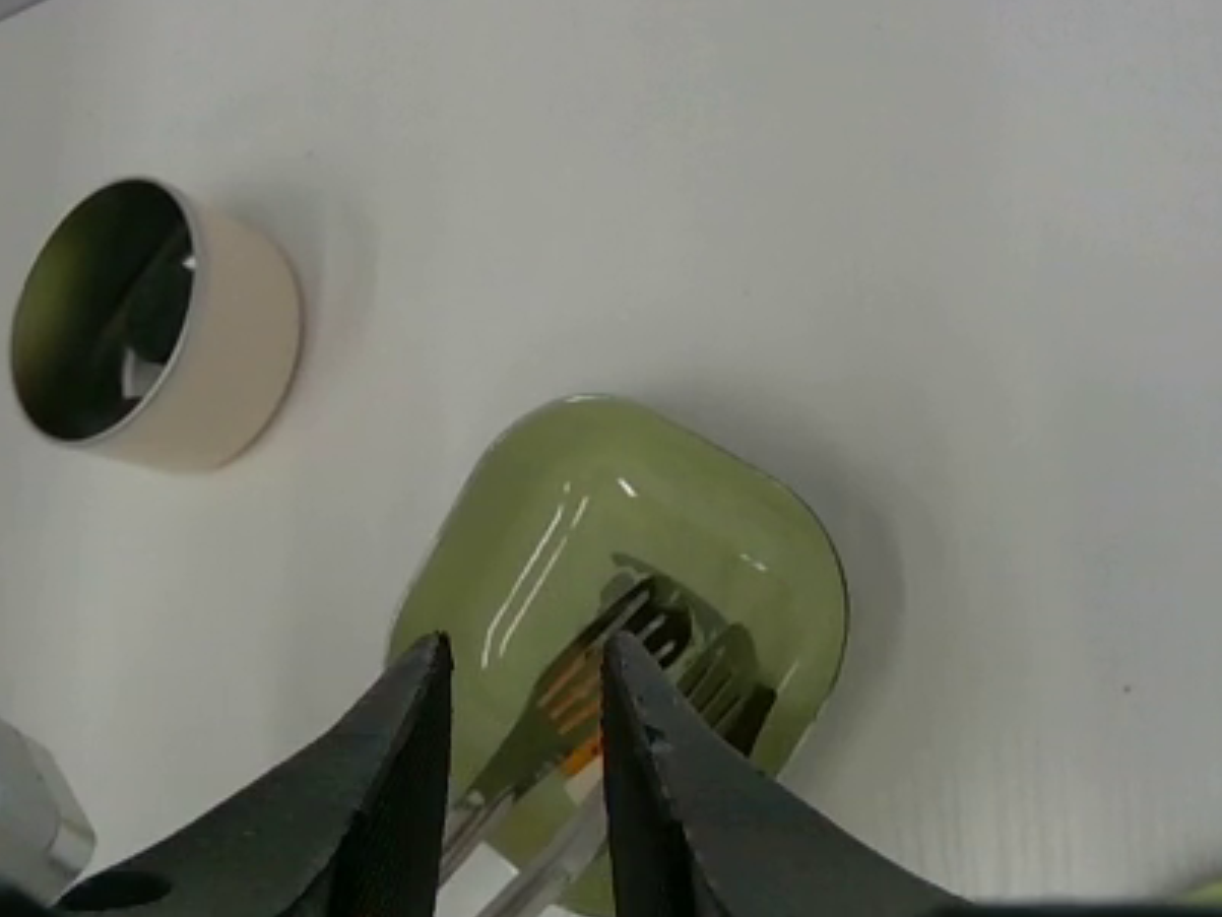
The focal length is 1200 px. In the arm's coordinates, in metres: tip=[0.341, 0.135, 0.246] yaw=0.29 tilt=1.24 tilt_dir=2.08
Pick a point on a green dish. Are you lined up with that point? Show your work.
Green dish: at (598, 488)
Where the gripper would land if lowered vertically: (949, 771)
Gap right in the picture: about -0.105 m
Gap up in the picture: about 0.096 m
Picture right, in the arm's axes = (cos(yaw), sin(yaw)) = (cos(0.29), sin(0.29)) = (0.958, 0.286)
Picture up, in the arm's axes = (-sin(yaw), cos(yaw)) = (-0.286, 0.958)
Move = gap right * picture right + gap up * picture up = -0.105 * (0.958, 0.286) + 0.096 * (-0.286, 0.958) = (-0.128, 0.062) m
Goal = tip + move = (0.341, 0.135) + (-0.128, 0.062) = (0.213, 0.197) m
Distance to move = sqrt((-0.128)^2 + 0.062^2) = 0.142 m
Lined up (within 0.02 m)? 0.142 >= 0.02, so no
